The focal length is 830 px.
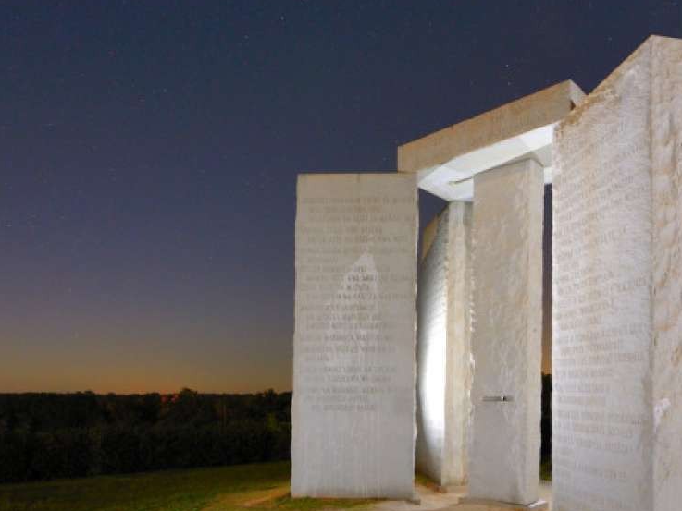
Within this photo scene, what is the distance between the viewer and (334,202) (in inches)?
476

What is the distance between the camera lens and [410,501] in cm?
1132

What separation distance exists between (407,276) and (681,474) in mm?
5277

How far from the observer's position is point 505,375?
435 inches

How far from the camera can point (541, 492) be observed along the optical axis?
12467 mm

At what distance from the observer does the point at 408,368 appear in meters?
11.6

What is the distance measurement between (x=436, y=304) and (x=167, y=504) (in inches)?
208

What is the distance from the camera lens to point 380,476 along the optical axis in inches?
454

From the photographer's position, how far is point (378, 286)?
466 inches

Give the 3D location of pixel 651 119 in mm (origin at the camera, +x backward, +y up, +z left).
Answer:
(-7646, 1275, -2906)

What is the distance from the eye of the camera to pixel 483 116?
10.9 metres

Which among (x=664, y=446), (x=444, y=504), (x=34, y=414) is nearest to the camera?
(x=664, y=446)

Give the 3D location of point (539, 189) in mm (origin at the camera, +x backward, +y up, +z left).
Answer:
(-11221, 898, -2709)

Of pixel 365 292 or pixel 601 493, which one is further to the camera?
pixel 365 292

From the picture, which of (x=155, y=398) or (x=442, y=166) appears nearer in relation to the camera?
(x=442, y=166)

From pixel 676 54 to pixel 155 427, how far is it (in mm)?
18659

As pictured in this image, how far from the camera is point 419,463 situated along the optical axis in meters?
14.7

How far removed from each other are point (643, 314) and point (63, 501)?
9.97 m

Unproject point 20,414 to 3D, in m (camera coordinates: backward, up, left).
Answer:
(-34.41, -6.50, 13.04)

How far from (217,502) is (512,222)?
5.85 meters

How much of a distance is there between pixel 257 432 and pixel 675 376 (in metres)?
17.1

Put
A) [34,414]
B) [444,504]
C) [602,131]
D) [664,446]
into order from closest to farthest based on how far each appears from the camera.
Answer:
[664,446] → [602,131] → [444,504] → [34,414]

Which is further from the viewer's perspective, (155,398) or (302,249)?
(155,398)
